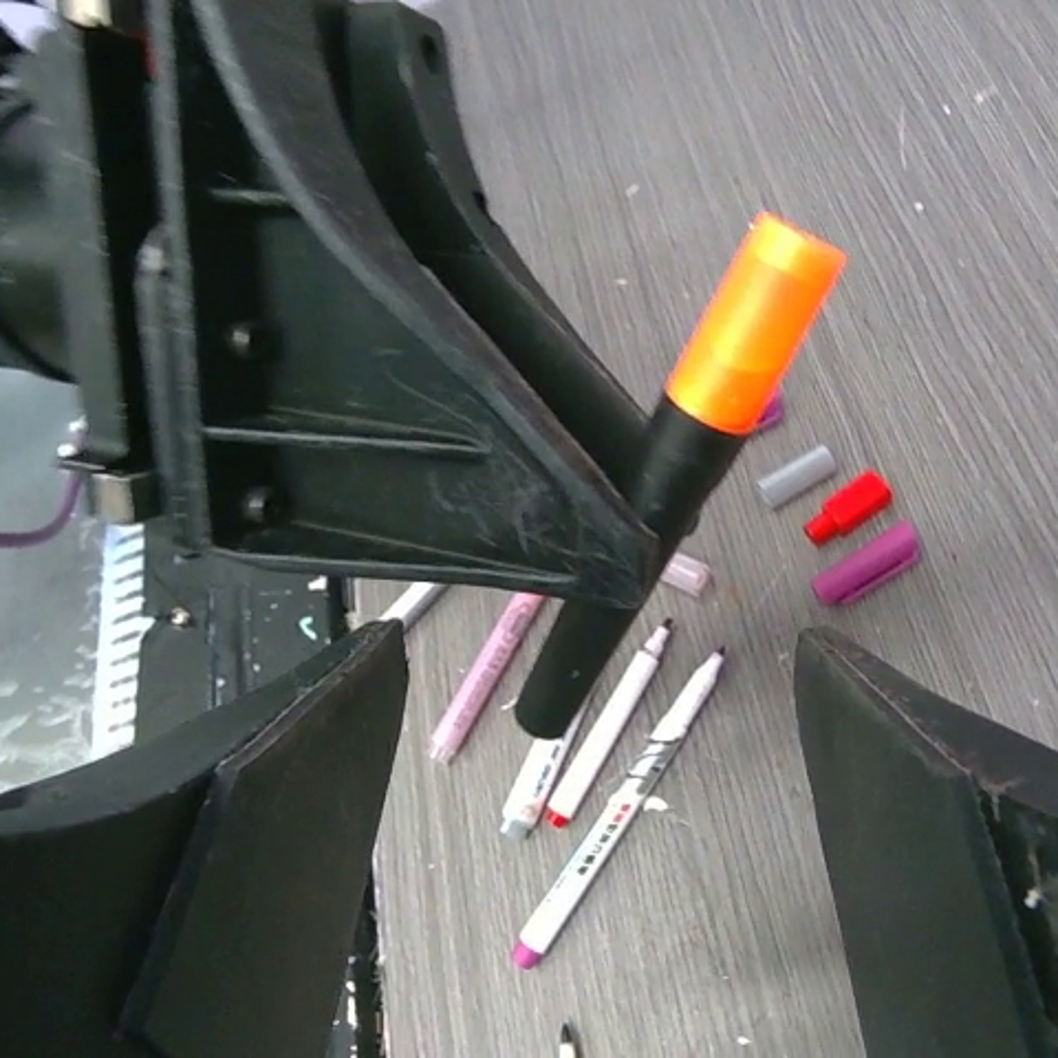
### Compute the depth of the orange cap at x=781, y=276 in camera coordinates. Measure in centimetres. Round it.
The orange cap at x=781, y=276 sits about 13 cm away.

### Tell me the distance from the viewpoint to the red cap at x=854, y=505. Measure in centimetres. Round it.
About 32 cm.

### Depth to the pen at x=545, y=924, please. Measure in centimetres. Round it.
Estimated at 30 cm.

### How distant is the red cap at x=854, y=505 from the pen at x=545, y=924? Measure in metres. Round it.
Roughly 0.19 m in a straight line.

